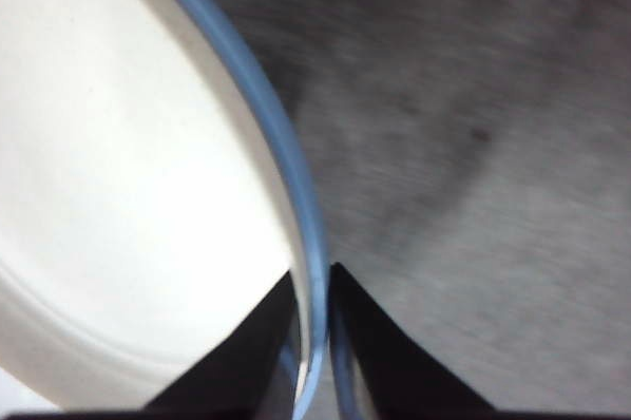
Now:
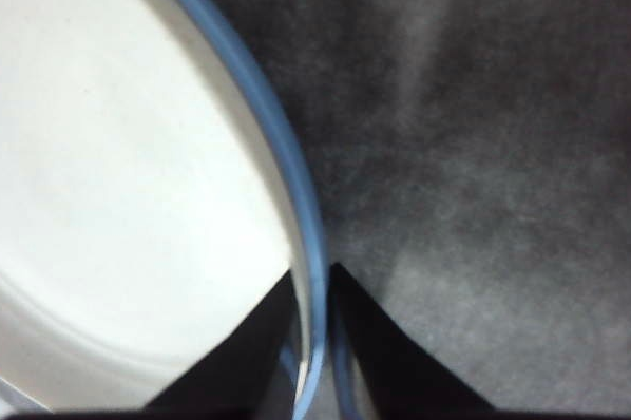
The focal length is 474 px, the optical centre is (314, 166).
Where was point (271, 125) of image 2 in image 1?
moved
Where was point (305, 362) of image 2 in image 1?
moved
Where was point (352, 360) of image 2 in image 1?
on the gripper
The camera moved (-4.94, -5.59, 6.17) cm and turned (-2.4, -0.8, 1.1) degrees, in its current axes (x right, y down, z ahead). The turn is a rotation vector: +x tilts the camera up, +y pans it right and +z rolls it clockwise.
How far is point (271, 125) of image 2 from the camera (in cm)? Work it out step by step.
Same point in image 1: it moved, so can't triangulate
Estimated depth ≈ 10.9 cm
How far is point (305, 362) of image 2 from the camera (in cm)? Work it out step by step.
Same point in image 1: it moved, so can't triangulate
Estimated depth ≈ 11.6 cm
